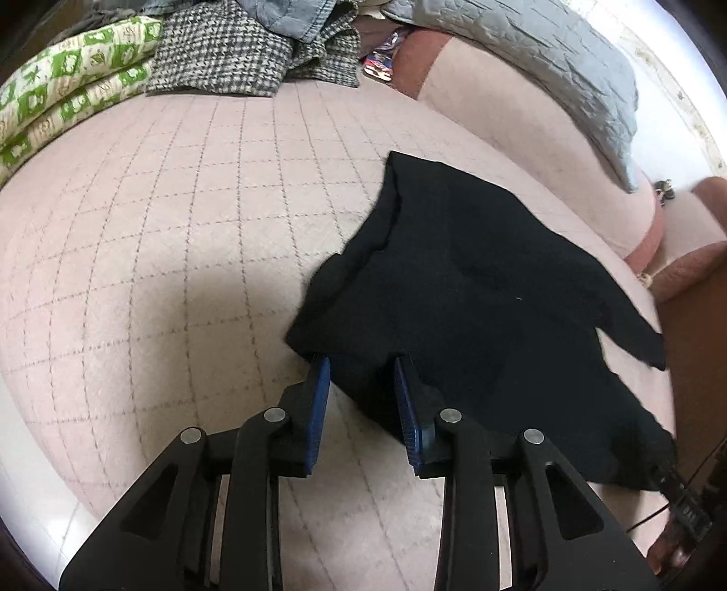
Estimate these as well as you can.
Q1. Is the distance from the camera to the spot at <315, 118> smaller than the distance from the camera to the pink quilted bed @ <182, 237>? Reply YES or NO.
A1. NO.

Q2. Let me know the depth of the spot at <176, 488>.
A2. It's 4.4cm away.

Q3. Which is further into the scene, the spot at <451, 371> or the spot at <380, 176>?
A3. The spot at <380, 176> is the farther one.

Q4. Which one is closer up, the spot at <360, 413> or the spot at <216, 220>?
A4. That's the spot at <360, 413>.

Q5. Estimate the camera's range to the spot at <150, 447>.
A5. It's about 8.5cm away.

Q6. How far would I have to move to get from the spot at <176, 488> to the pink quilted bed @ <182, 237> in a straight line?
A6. 14.3cm

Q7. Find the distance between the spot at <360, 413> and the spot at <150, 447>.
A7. They're about 10.2cm apart.

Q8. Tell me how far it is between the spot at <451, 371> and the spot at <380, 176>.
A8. Close to 17.7cm.

